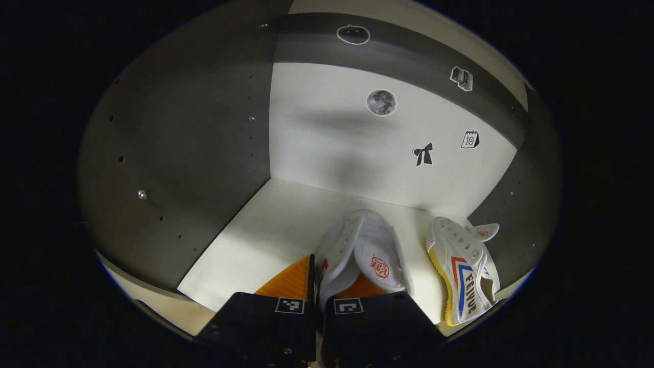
Along the viewing direction, how far away is the back panel seen at (332, 133) in inches? Leave out the unit.
Answer:
8.8
Does the camera see the spot at pixel (238, 98) at a greater distance than the spot at pixel (451, 200)? Reply YES or NO.
Answer:
NO
What is the distance between the camera and the spot at pixel (320, 242) in inches? Leave out the unit.
Answer:
7.5
Between the spot at pixel (440, 248) and the spot at pixel (385, 141), which is at greater depth?
Answer:
spot at pixel (385, 141)
From the camera's point of view, is the spot at pixel (364, 131) more than 5.7 inches away? Reply YES or NO.
Answer:
YES
Find the distance between the spot at pixel (300, 292) and the camera. I need it in inches. Leave out the unit.
Answer:
3.1
how far the spot at pixel (364, 131) from the back panel seen at (332, 133)
I need it in inches. Leave out the unit.
Answer:
1.8
